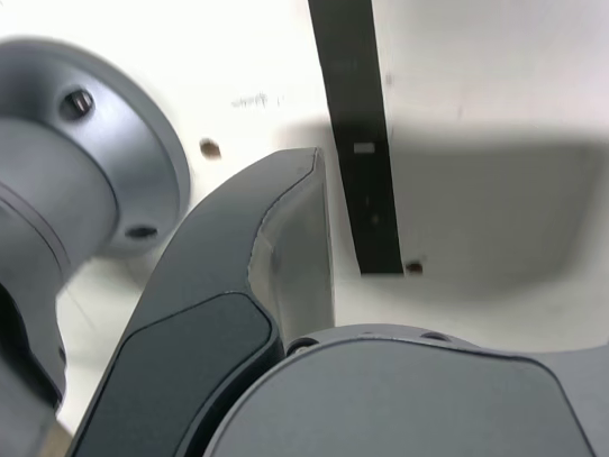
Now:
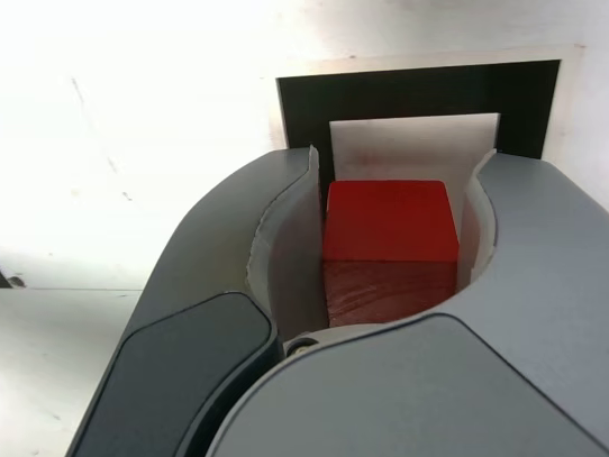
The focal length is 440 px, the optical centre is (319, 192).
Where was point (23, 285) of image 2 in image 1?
[417, 272]
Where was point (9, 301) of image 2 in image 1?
[385, 291]
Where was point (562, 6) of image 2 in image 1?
out of view
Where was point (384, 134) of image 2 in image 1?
out of view
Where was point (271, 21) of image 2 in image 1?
out of view
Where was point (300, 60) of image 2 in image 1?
out of view
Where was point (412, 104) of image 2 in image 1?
out of view
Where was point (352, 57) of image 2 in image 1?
out of view
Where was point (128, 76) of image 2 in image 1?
out of view
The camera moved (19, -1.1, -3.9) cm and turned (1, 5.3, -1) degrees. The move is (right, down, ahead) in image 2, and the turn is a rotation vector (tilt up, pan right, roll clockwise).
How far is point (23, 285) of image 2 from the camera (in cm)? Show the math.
Match in image 1: (417, 272)
Lens distortion: small
Corrected for the turn = (417, 272) rotated by (-1, -5.3, 1) degrees = (374, 280)
Disparity in x = 374 − 23 = 351 px
Pixels from centre = 374 − 319 = 55 px
Depth = (focal length × move right − pixels from centre × move ahead) ÷ disparity = (440 × 19 − 55 × (-3.9)) ÷ 351 = (8360 − (-214.5)) ÷ 351 = 8574.5 ÷ 351 = 24.4 cm
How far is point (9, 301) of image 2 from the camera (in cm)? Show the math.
Match in image 1: (385, 291)
Lens distortion: small
Corrected for the turn = (385, 291) rotated by (-1, -5.3, 1) degrees = (342, 299)
Disparity in x = 342 − 9 = 333 px
Pixels from centre = 342 − 319 = 23 px
Depth = (focal length × move right − pixels from centre × move ahead) ÷ disparity = (440 × 19 − 23 × (-3.9)) ÷ 333 = (8360 − (-89.7)) ÷ 333 = 8449.7 ÷ 333 = 25.4 cm
